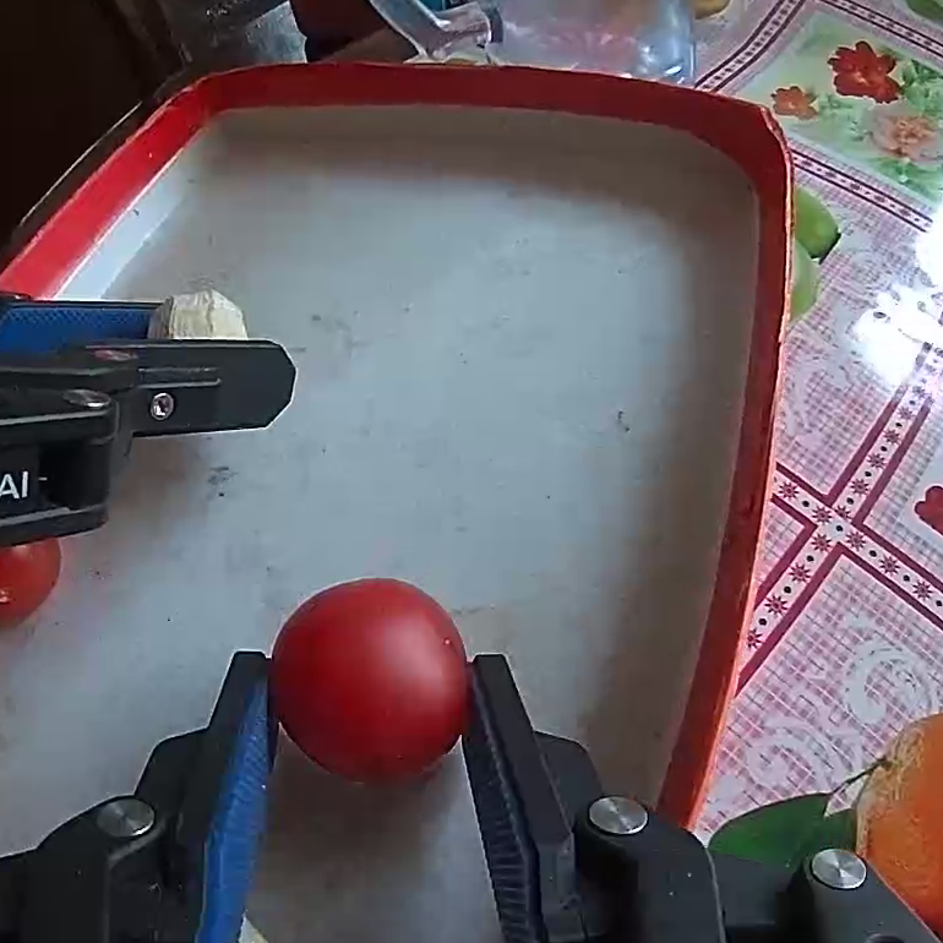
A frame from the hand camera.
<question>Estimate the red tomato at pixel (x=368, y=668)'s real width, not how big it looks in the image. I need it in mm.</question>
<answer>30 millimeters</answer>
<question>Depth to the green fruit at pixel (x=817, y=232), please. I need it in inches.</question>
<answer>7.4 inches</answer>
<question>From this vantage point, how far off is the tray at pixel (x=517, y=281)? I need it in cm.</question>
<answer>19.4 centimeters</answer>
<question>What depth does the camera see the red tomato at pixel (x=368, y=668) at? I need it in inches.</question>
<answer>4.2 inches</answer>
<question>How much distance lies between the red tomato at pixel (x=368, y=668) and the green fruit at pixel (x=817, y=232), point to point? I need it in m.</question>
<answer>0.187 meters</answer>
